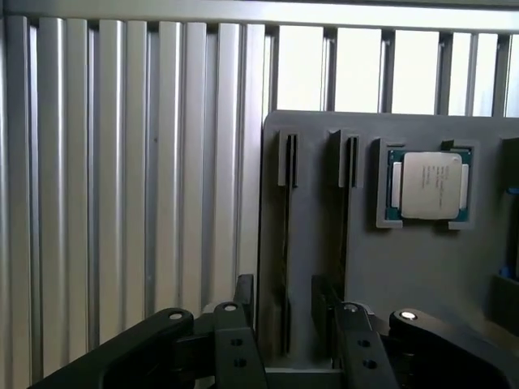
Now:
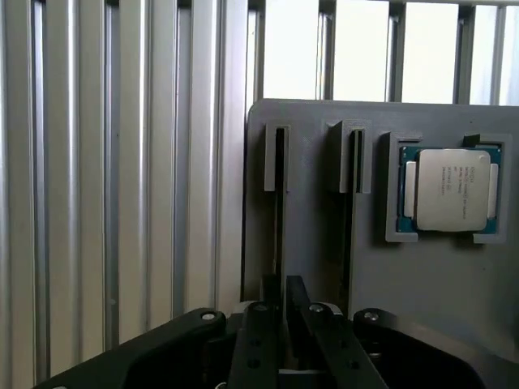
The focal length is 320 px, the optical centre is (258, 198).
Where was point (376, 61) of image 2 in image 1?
[370, 78]
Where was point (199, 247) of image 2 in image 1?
[223, 232]
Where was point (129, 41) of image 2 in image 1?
[166, 62]
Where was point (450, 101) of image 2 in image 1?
[432, 112]
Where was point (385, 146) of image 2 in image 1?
[376, 149]
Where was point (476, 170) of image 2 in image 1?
[450, 169]
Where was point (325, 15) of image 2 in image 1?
[328, 40]
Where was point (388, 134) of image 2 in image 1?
[378, 140]
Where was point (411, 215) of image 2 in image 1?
[397, 206]
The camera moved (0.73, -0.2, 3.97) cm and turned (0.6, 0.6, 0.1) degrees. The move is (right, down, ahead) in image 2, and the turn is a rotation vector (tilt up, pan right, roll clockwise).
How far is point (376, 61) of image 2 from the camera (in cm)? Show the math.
In image 1: (370, 78)
Lens distortion: small
With the camera's turn undone = (370, 78) rotated by (-0.6, -0.6, -0.1) degrees = (366, 82)
Shift in y = 82 - 61 = 21 px
Pixels from centre = 82 - 198 = -116 px
Depth = (focal length · move down - pixels from centre · move ahead) / shift = (320 · (-0.2) - (-116) · 3.97) / 21 = (-64 - (-460.52)) / 21 = 396.52 / 21 = 18.9 cm
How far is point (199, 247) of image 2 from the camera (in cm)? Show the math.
In image 1: (223, 232)
Lens distortion: small
With the camera's turn undone = (223, 232) rotated by (-0.6, -0.6, -0.1) degrees = (220, 235)
Shift in x = 220 - 199 = 21 px
Pixels from centre = 220 - 258 = -38 px
Depth = (focal length · move right - pixels from centre · move ahead) / shift = (320 · 0.73 - (-38) · 3.97) / 21 = (233.6 - (-150.86)) / 21 = 384.46 / 21 = 18.3 cm
